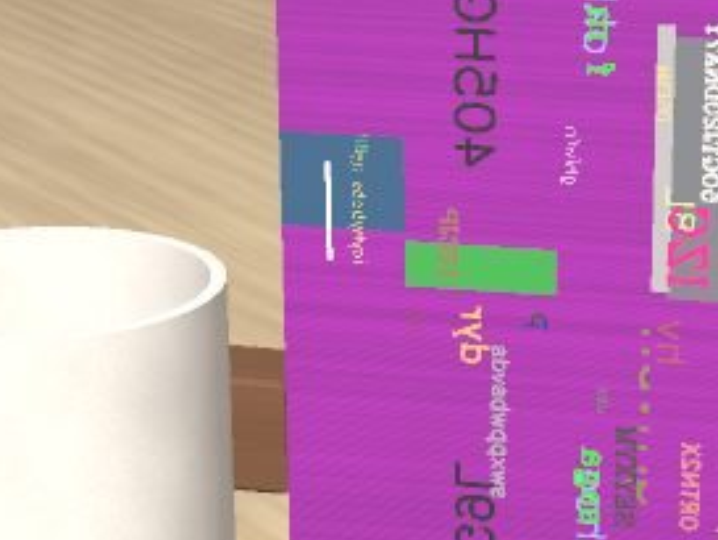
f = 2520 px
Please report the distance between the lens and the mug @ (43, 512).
About 464 mm
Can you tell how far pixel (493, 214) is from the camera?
About 438 mm
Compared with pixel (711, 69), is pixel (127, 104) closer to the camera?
No
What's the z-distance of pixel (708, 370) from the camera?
About 436 mm
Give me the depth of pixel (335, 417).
About 457 mm
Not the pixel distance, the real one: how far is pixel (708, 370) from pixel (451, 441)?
About 49 mm
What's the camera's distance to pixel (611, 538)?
About 450 mm
